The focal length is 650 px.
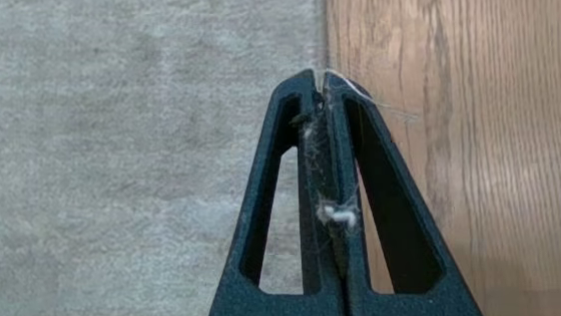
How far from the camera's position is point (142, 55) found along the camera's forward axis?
621 mm

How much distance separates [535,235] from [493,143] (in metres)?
0.09

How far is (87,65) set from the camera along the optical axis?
24.42 inches

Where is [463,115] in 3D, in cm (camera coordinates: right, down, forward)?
(17.5, -4.1, 63.1)

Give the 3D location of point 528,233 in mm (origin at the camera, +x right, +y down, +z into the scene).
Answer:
(233, 70, 623)

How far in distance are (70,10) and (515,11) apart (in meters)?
0.43

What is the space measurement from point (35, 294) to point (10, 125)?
0.16 metres

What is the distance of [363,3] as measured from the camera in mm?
638

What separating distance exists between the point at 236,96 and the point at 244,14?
0.265 feet

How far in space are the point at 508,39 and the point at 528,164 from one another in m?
0.12

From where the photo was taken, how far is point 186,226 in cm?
60.6

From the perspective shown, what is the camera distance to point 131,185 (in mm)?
612

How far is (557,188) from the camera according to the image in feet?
2.05

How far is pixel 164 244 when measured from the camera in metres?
0.60

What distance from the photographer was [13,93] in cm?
61.8

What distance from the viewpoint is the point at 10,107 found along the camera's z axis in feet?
2.02

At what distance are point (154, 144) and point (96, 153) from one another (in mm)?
56

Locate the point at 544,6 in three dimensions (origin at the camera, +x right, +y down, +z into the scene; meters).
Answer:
(0.259, -0.149, 0.639)
